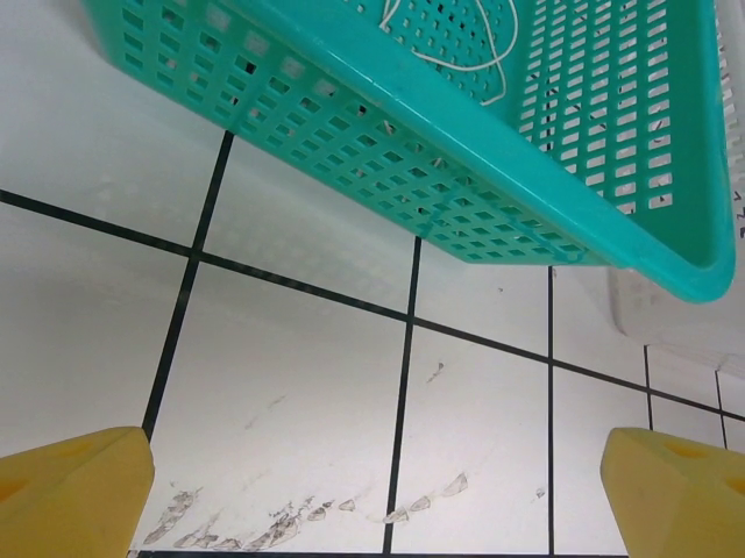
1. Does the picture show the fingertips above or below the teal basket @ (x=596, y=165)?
below
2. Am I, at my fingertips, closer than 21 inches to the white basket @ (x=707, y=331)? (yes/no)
yes
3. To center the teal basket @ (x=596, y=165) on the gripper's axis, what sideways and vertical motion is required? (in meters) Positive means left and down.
[-0.110, -0.023]
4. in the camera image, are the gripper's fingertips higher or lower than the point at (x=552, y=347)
lower
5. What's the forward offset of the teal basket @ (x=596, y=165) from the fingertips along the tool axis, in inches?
6.3
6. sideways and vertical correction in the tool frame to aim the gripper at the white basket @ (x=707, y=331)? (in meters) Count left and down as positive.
[-0.179, 0.061]
